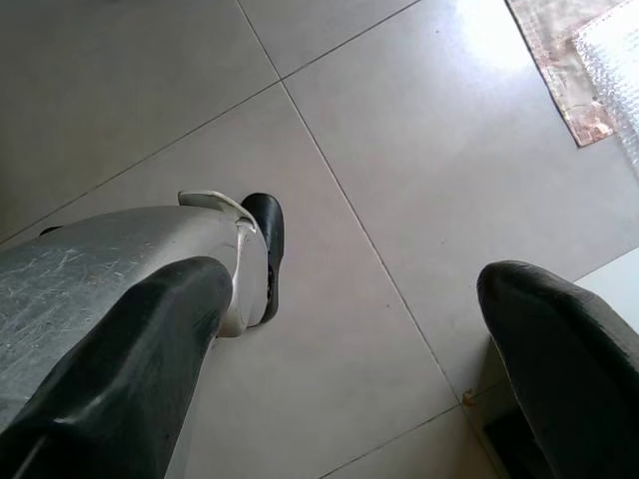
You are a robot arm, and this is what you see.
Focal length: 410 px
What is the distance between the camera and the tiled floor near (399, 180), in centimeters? Approximately 63.1 cm.
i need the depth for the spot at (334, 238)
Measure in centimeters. Around 63.8 cm.
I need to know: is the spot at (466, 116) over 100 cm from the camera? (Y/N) N
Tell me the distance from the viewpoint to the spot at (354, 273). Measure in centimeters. About 64.2 cm.
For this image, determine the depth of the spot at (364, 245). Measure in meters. It's about 0.639 m away.
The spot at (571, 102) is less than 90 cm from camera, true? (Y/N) Y
